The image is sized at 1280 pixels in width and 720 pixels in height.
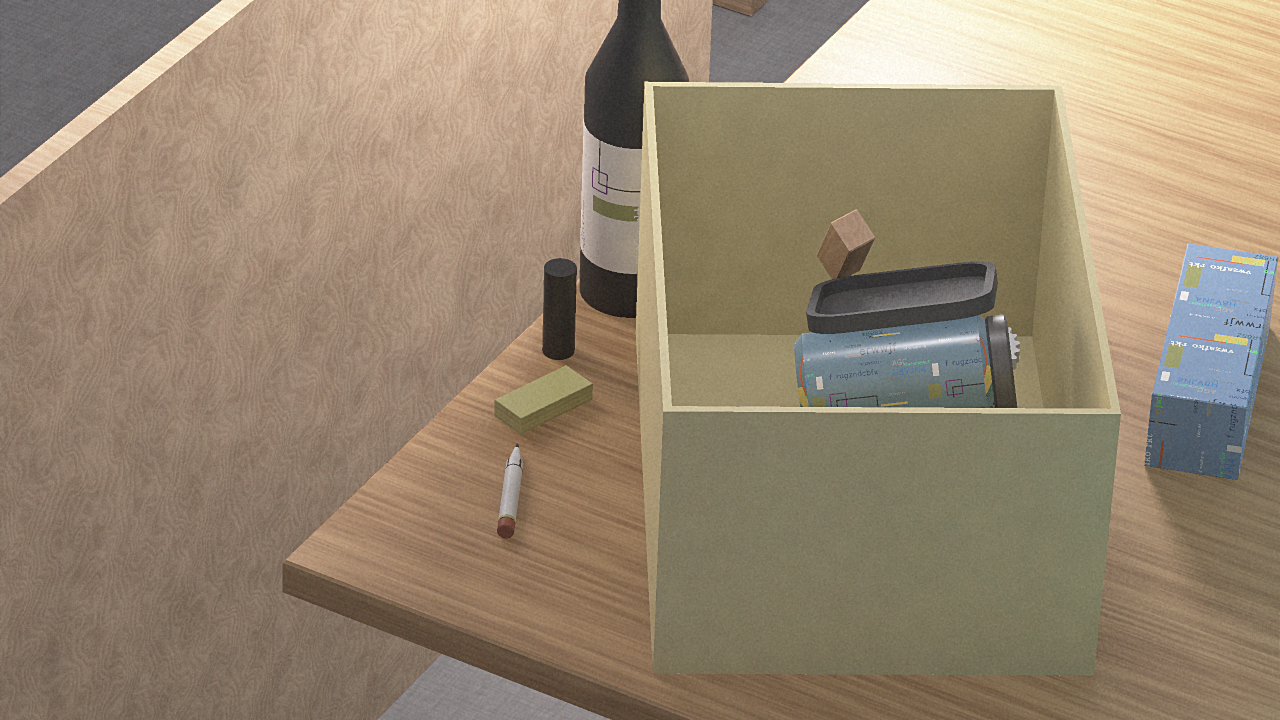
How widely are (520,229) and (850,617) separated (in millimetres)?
1102

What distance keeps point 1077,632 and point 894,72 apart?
76.7cm

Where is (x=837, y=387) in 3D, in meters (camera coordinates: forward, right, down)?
(3.446, 0.133, 0.019)

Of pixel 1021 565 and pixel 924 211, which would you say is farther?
pixel 924 211

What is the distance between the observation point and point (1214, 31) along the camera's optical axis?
13.646 ft

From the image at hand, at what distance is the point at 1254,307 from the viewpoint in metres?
3.727

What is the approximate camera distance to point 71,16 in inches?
215.61

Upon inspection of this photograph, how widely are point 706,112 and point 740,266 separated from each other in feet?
0.450

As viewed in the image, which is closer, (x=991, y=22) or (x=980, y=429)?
(x=980, y=429)

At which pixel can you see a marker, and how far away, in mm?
(510, 494), 3604 mm

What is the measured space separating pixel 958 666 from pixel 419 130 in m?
0.956

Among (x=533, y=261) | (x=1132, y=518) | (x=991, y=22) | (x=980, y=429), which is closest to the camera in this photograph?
(x=980, y=429)

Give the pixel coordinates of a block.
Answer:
(846, 245)

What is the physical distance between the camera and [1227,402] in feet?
11.908

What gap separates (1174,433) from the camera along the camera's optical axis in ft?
11.978

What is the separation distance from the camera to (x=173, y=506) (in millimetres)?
4064

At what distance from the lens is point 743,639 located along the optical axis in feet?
11.319

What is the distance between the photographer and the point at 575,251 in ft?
15.073

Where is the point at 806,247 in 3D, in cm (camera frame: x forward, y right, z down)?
(374.3, 12.2, -8.2)
